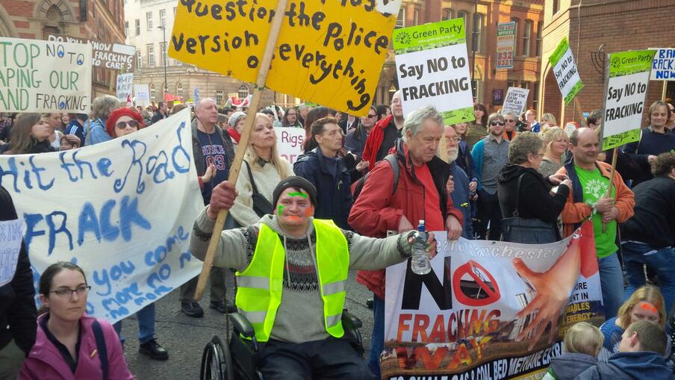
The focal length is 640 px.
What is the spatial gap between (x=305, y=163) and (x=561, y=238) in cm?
224

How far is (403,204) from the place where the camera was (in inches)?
164

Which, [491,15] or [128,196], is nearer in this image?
[128,196]

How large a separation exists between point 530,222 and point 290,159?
186 inches

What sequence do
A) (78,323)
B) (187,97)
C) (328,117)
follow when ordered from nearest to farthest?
1. (78,323)
2. (328,117)
3. (187,97)

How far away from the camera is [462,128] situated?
307 inches

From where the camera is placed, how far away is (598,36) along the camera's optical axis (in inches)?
638

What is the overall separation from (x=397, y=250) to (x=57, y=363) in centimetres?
187

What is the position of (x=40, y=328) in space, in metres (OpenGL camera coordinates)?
(-1.43, -0.66, -3.06)

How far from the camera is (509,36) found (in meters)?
23.2

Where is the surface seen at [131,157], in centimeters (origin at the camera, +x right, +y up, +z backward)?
(-154, 24, -476)

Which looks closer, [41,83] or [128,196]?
[128,196]

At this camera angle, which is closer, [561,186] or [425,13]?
[561,186]

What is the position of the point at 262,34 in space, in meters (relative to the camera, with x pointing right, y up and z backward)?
(-0.41, 0.85, -3.48)

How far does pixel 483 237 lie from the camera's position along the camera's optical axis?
28.7 feet

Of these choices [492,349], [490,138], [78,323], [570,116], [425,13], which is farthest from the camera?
[425,13]

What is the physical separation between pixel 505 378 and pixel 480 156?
4.14 m

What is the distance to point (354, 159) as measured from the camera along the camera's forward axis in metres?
6.06

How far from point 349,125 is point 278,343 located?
25.6 feet

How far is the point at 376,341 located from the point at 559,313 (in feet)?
4.79

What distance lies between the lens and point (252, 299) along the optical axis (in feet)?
11.6

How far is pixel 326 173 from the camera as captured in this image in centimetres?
578

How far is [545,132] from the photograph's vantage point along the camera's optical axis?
247 inches
